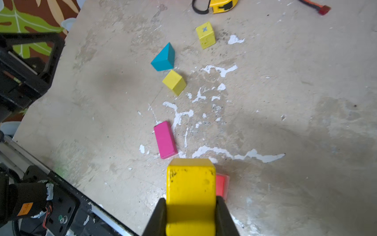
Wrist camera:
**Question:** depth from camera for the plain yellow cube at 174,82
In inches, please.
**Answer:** approx. 11.1 inches

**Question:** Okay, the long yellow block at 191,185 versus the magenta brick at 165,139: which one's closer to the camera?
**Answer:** the long yellow block

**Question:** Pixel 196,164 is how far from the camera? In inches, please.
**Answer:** approx. 3.6 inches

